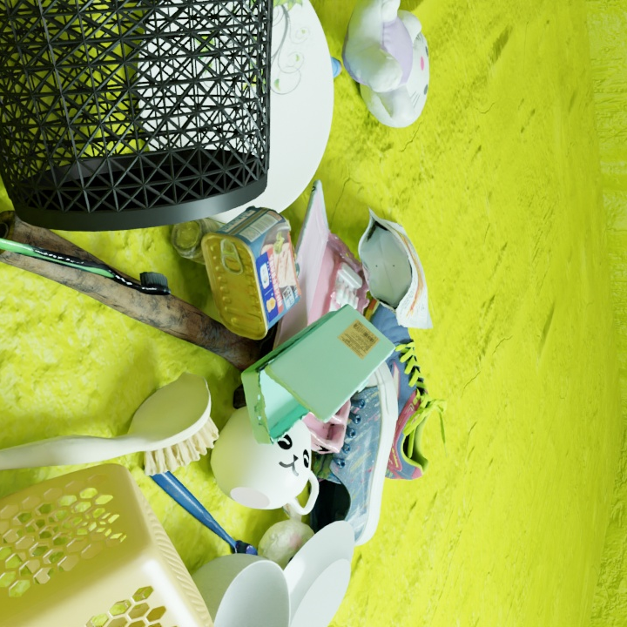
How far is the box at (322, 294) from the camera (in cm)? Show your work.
Opposite edges: (315, 181), (336, 452)
Real span ≈ 27.9 cm
Span in pixels = √((336 - 315)² + (452 - 181)²) = 272 px
Focal length ≈ 800 px
Distance = focal length · real span / span in pixels = 800 · 27.9 / 272 = 82.1 cm
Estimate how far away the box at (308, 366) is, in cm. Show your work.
Opposite edges: (253, 434), (389, 339)
Real span ≈ 14.7 cm
Span in pixels = √((389 - 253)² + (434 - 339)²) = 166 px
Distance = focal length · real span / span in pixels = 800 · 14.7 / 166 = 70.8 cm
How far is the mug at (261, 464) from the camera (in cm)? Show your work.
Opposite edges: (210, 461), (310, 461)
Real span ≈ 9.2 cm
Span in pixels = 310 - 210 = 100 px
Distance = focal length · real span / span in pixels = 800 · 9.2 / 100 = 73.6 cm
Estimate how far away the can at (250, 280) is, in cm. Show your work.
Opposite edges: (252, 206), (252, 339)
Real span ≈ 11.1 cm
Span in pixels = 339 - 206 = 133 px
Distance = focal length · real span / span in pixels = 800 · 11.1 / 133 = 66.8 cm
